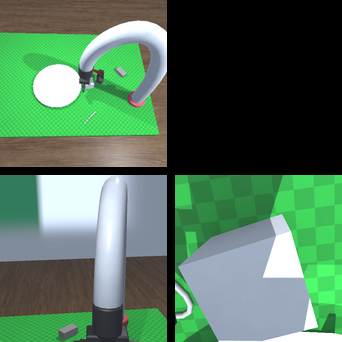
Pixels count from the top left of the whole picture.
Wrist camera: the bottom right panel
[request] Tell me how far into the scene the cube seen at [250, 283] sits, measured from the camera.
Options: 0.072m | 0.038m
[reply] 0.072m
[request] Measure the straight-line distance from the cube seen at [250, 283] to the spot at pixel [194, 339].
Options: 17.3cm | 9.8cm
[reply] 9.8cm
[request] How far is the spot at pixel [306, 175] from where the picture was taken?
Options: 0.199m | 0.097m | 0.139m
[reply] 0.097m
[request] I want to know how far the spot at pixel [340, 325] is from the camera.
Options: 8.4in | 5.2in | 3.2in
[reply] 5.2in
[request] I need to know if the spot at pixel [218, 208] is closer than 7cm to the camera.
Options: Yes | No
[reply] No
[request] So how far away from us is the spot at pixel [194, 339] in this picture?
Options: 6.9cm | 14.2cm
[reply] 14.2cm
